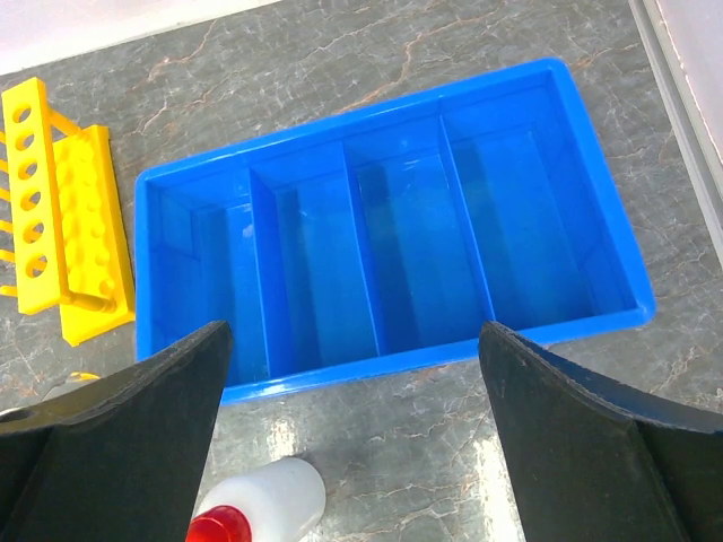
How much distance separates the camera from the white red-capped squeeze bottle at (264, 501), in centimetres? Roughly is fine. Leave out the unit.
26
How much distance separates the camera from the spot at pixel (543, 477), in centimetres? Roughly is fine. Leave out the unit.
10
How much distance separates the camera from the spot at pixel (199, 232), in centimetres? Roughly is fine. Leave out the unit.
43
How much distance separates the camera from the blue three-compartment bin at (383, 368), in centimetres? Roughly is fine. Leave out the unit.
28
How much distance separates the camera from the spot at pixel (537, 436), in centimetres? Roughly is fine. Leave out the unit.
10
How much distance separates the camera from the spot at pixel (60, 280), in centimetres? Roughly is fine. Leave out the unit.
35
